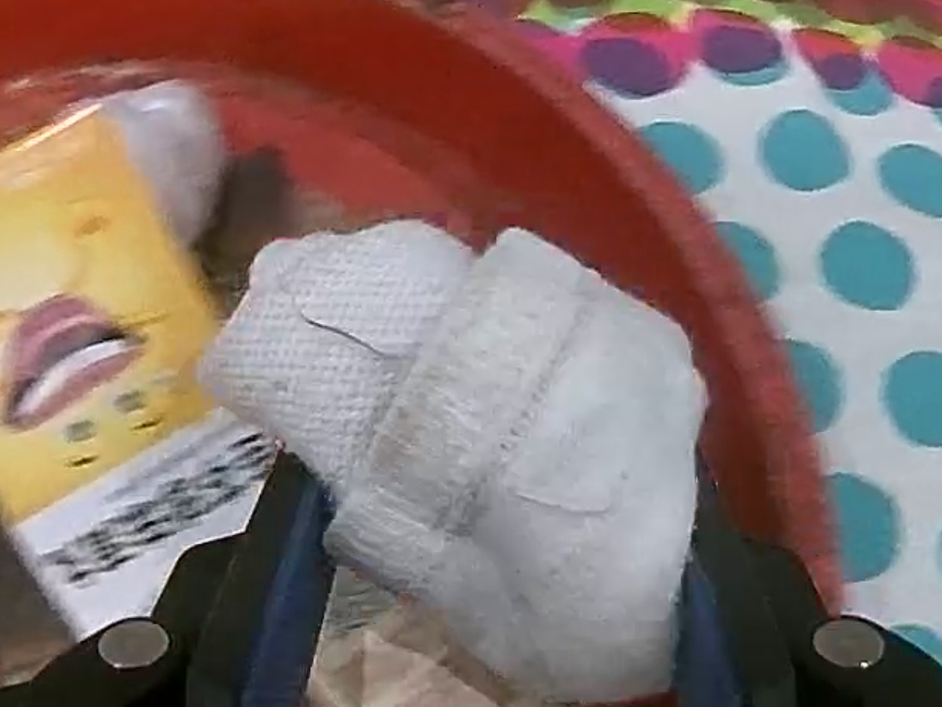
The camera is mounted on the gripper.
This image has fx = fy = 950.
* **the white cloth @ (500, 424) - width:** 0.059 m
